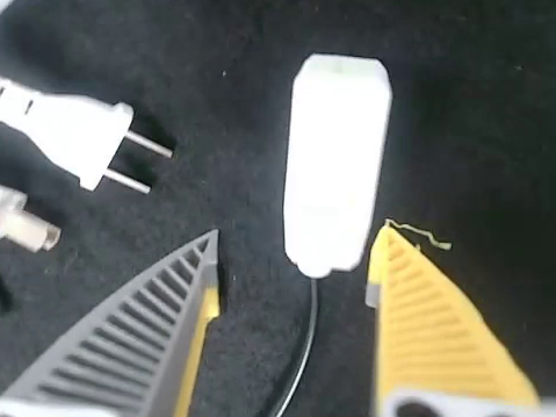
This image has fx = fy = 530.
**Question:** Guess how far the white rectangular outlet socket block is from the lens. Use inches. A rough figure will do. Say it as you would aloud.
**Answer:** Five inches.

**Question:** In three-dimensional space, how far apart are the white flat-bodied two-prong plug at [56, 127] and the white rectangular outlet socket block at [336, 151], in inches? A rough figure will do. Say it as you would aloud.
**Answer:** Three inches.

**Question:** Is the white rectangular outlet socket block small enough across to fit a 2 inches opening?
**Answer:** Yes.

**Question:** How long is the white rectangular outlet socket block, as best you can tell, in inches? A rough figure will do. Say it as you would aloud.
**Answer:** Two inches.

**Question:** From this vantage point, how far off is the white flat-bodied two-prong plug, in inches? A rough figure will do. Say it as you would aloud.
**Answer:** Five inches.

